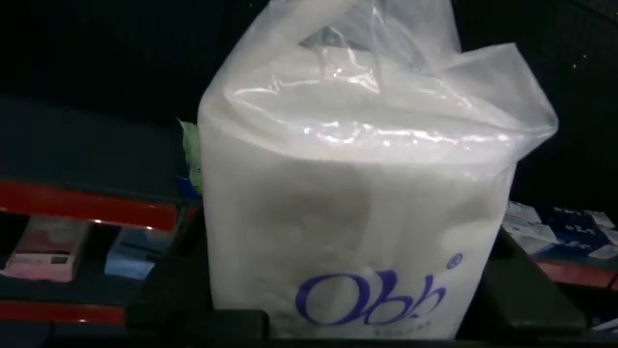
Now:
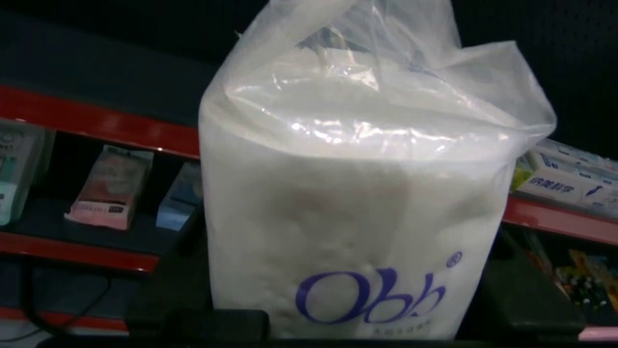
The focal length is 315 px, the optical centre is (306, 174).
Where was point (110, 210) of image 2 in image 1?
[52, 261]
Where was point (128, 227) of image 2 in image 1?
[73, 278]
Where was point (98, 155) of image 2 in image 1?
hidden
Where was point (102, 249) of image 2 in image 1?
[43, 305]
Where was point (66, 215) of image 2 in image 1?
[1, 271]
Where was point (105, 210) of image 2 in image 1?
[47, 262]
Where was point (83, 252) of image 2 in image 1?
[20, 310]
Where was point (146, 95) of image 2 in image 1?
[87, 169]
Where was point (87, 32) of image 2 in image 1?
[21, 98]
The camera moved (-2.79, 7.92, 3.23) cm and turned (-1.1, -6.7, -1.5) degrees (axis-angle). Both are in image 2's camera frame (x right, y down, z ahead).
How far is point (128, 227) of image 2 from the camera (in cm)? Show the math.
In image 1: (73, 278)
Lens distortion: small
Corrected for the turn = (73, 278) rotated by (1.1, 6.7, 1.5) degrees = (124, 259)
Parallax in y = 259 − 227 = 32 px
Pixels from centre = 259 − 174 = 85 px
Depth = (focal length × move down − pixels from centre × move ahead) / parallax = (315 × 7.92 − 85 × 3.23) / 32 = (2494.8 − 274.55) / 32 = 2220.25 / 32 = 69.4 cm
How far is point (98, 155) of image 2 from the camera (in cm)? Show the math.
In image 1: hidden, so can't triangulate
Estimated depth ≈ 78.3 cm
